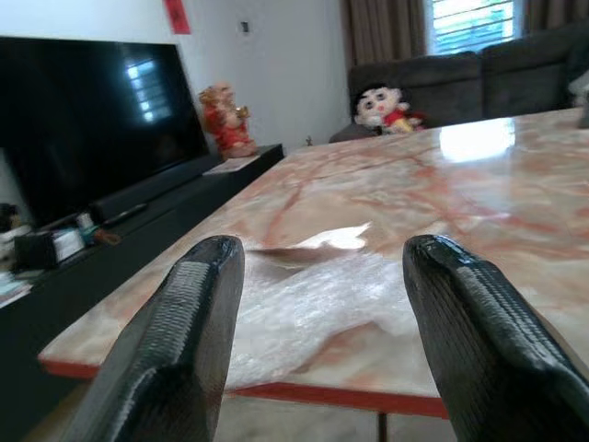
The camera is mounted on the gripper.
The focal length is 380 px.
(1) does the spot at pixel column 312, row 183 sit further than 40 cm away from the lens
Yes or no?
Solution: Yes.
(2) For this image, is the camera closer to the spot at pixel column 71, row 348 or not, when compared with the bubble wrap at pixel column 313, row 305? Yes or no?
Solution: No.
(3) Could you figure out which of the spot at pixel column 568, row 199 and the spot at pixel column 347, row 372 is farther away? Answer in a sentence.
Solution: I think the spot at pixel column 568, row 199.
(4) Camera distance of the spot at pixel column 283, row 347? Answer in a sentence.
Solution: It's about 26.0 cm away.
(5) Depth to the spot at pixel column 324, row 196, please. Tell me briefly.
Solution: Approximately 62.2 cm.
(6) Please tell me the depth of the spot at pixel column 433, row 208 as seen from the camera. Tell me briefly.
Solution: Depth: 47.7 cm.
